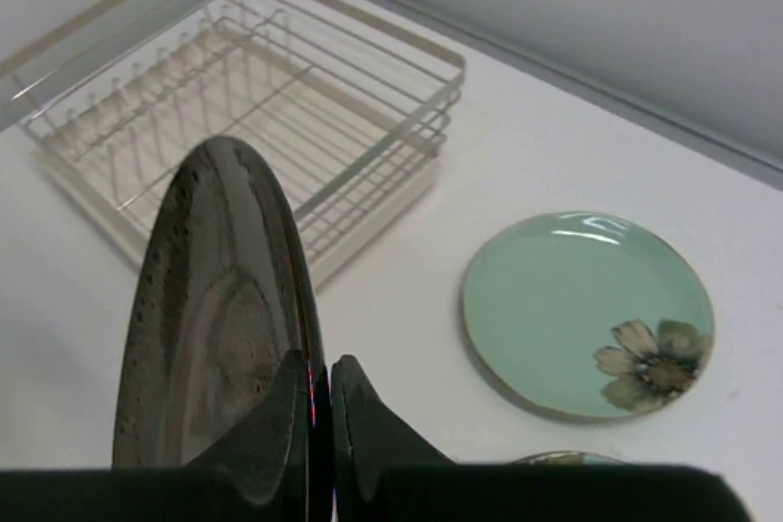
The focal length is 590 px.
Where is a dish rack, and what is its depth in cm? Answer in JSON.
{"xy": [214, 45], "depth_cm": 73.6}
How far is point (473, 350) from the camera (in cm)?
49.4
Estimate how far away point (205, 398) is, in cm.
22.5
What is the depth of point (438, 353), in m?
0.496
